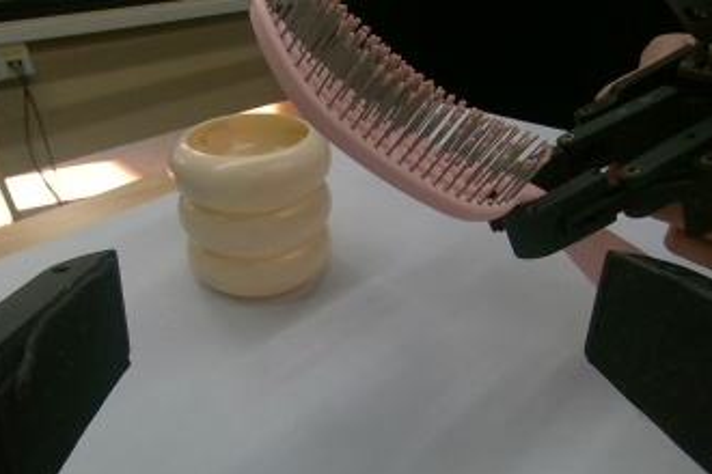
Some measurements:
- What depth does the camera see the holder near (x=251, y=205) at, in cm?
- About 27.2 cm.
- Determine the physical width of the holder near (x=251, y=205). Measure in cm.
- Something like 9.9 cm.
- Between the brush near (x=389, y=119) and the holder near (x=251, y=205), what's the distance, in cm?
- It's about 13.1 cm.
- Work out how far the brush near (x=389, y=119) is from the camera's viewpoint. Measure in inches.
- The camera is 6.2 in from the brush near (x=389, y=119).
